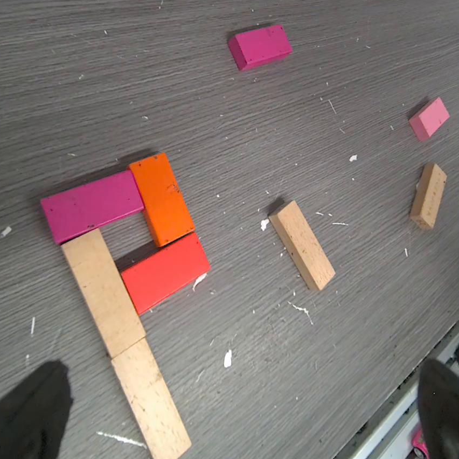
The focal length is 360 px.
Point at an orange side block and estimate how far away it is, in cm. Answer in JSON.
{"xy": [162, 200], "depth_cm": 26.6}
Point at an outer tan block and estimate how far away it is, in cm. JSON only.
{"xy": [429, 195], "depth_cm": 42.0}
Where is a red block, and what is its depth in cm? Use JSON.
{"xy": [162, 273], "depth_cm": 25.4}
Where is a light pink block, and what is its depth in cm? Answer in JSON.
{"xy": [429, 119], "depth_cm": 45.2}
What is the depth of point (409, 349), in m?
0.371
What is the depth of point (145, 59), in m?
0.300
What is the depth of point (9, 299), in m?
0.221
